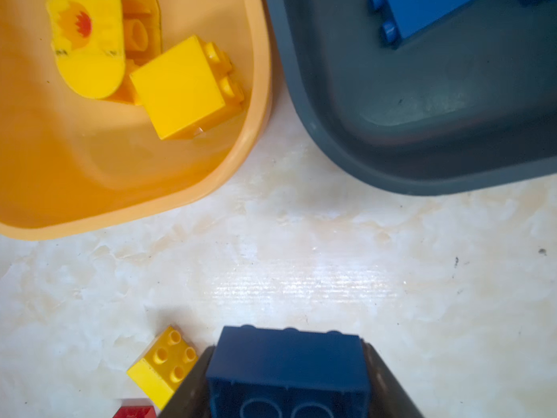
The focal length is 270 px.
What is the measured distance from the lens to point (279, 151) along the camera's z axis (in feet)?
0.54

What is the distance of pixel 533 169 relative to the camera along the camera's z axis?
0.08m

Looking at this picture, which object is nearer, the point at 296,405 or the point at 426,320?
the point at 296,405

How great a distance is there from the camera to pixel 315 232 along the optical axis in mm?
170

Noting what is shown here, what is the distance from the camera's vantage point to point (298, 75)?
89mm

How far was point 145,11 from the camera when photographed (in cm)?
14.5

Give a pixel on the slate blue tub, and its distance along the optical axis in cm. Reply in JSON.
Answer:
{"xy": [314, 114], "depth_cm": 9.1}

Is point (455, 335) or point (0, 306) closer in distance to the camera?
point (455, 335)

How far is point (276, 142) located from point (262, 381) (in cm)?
12.0

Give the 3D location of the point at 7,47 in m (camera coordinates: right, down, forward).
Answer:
(-0.157, -0.087, 0.159)

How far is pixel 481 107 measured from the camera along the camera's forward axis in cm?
13.6

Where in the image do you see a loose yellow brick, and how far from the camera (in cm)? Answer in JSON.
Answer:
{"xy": [163, 365], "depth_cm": 18.1}

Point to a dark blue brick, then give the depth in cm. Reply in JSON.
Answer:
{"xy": [285, 375], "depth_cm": 7.8}

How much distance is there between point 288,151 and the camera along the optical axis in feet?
0.53

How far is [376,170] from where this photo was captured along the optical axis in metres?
0.09

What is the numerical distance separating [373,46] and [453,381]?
202 mm

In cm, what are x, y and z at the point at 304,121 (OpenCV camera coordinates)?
(0.9, -2.8, 9.3)

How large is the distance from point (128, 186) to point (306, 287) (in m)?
0.13

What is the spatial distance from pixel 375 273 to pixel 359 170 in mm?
97

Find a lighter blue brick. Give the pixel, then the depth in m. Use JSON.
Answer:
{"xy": [426, 6], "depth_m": 0.119}

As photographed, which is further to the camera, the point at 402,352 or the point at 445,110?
the point at 402,352

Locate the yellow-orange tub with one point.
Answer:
[211,166]
